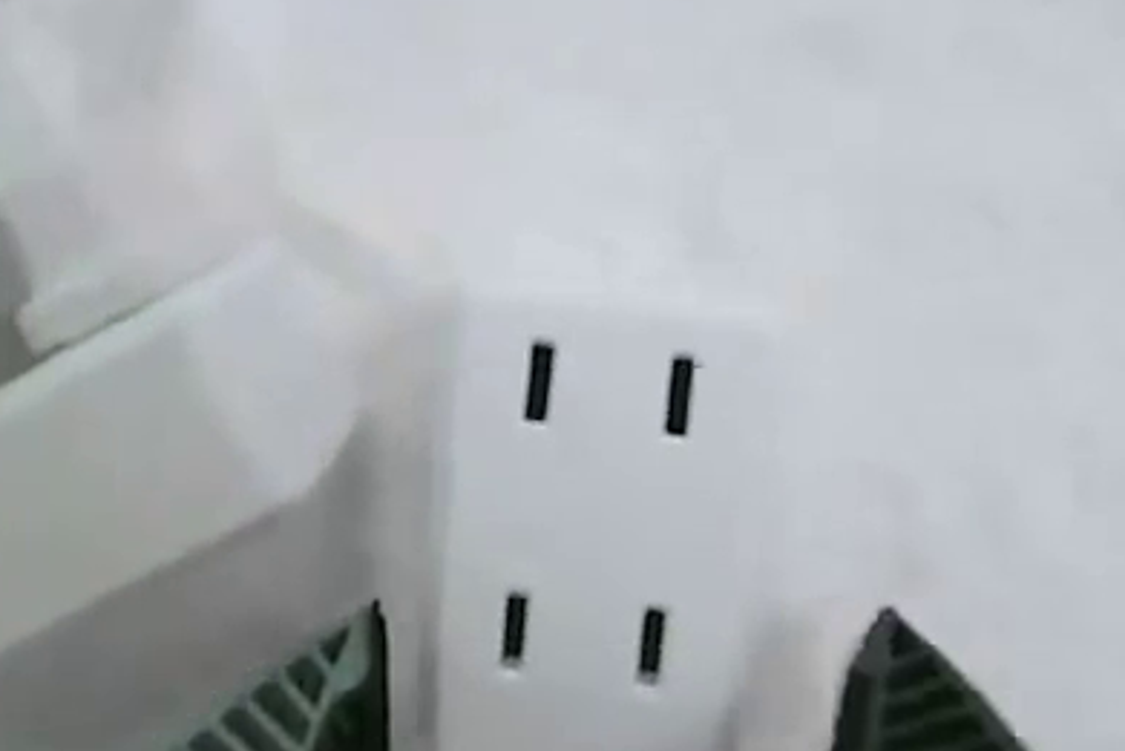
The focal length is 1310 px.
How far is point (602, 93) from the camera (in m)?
0.12
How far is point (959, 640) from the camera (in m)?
0.12
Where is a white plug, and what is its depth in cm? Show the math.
Pixel: (599, 559)
Opposite edges: (438, 587), (751, 600)
Apparent size = sqrt((751 - 438)^2 + (600 - 587)^2) = 313 px
Actual size: about 2.7 cm
Depth = focal length * actual size / apparent size = 1310 * 2.7 / 313 = 11.3 cm
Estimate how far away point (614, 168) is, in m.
0.12
